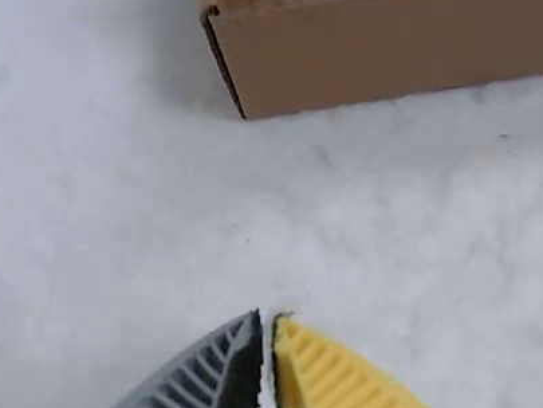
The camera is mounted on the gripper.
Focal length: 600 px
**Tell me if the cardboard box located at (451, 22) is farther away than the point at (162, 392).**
yes

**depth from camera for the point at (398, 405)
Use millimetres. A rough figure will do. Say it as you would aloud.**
ninety-nine millimetres

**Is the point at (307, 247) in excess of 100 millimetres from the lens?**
yes

